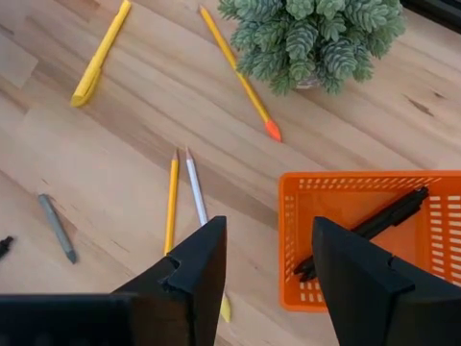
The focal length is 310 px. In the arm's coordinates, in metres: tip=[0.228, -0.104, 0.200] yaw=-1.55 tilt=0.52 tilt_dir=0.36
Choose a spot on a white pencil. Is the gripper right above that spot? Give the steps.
White pencil: at (200, 196)
Spot straight below the gripper: (292, 220)
Offset right in the picture ≈ -0.097 m
Offset up in the picture ≈ 0.024 m
Picture right, in the arm's axes = (cos(yaw), sin(yaw)) = (cos(-1.55), sin(-1.55)) = (0.021, -1.000)
Picture up, in the arm's axes = (-sin(yaw), cos(yaw)) = (1.000, 0.021)
Move = offset right · picture right + offset up · picture up = -0.097 · (0.021, -1.000) + 0.024 · (1.000, 0.021) = (0.022, 0.098) m
Goal = tip + move = (0.228, -0.104) + (0.022, 0.098) = (0.250, -0.006) m
Distance to move = √(0.022² + 0.098²) = 0.100 m
Lined up (within 0.02 m)? 0.100 ≥ 0.02, so no
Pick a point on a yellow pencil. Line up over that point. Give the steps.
Yellow pencil: at (272, 129)
Spot straight below the gripper: (292, 220)
Offset right in the picture ≈ -0.019 m
Offset up in the picture ≈ 0.091 m
Picture right, in the arm's axes = (cos(yaw), sin(yaw)) = (cos(-1.55), sin(-1.55)) = (0.021, -1.000)
Picture up, in the arm's axes = (-sin(yaw), cos(yaw)) = (1.000, 0.021)
Move = offset right · picture right + offset up · picture up = -0.019 · (0.021, -1.000) + 0.091 · (1.000, 0.021) = (0.091, 0.021) m
Goal = tip + move = (0.228, -0.104) + (0.091, 0.021) = (0.319, -0.083) m
Distance to move = √(0.091² + 0.021²) = 0.093 m
Lined up before the move (within 0.02 m)? 0.093 ≥ 0.02, so no
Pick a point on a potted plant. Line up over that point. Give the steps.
Potted plant: at (308, 42)
Spot straight below the gripper: (292, 220)
Offset right in the picture ≈ 0.017 m
Offset up in the picture ≈ 0.121 m
Picture right, in the arm's axes = (cos(yaw), sin(yaw)) = (cos(-1.55), sin(-1.55)) = (0.021, -1.000)
Picture up, in the arm's axes = (-sin(yaw), cos(yaw)) = (1.000, 0.021)
Move = offset right · picture right + offset up · picture up = 0.017 · (0.021, -1.000) + 0.121 · (1.000, 0.021) = (0.121, -0.014) m
Goal = tip + move = (0.228, -0.104) + (0.121, -0.014) = (0.349, -0.118) m
Distance to move = √(0.121² + (-0.014)²) = 0.122 m
Lined up before the move (within 0.02 m)? 0.122 ≥ 0.02, so no
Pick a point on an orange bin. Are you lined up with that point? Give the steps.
Orange bin: at (432, 240)
Spot straight below the gripper: (292, 220)
Offset right in the picture ≈ 0.128 m
Offset up in the picture ≈ -0.020 m
Picture right, in the arm's axes = (cos(yaw), sin(yaw)) = (cos(-1.55), sin(-1.55)) = (0.021, -1.000)
Picture up, in the arm's axes = (-sin(yaw), cos(yaw)) = (1.000, 0.021)
Move = offset right · picture right + offset up · picture up = 0.128 · (0.021, -1.000) + (-0.020) · (1.000, 0.021) = (-0.017, -0.128) m
Goal = tip + move = (0.228, -0.104) + (-0.017, -0.128) = (0.211, -0.232) m
Distance to move = √((-0.017)² + (-0.128)²) = 0.129 m
Lined up (within 0.02 m)? 0.129 ≥ 0.02, so no
